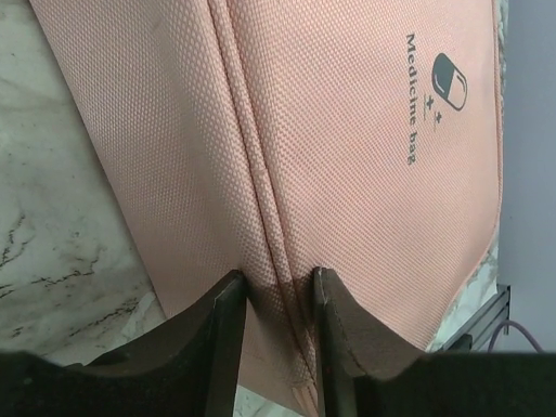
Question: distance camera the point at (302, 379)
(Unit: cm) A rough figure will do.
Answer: 15 cm

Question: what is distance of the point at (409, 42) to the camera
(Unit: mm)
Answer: 183 mm

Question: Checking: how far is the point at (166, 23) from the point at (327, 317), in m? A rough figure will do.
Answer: 0.09 m

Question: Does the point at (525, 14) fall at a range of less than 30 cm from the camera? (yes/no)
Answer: no

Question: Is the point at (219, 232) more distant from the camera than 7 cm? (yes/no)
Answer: yes

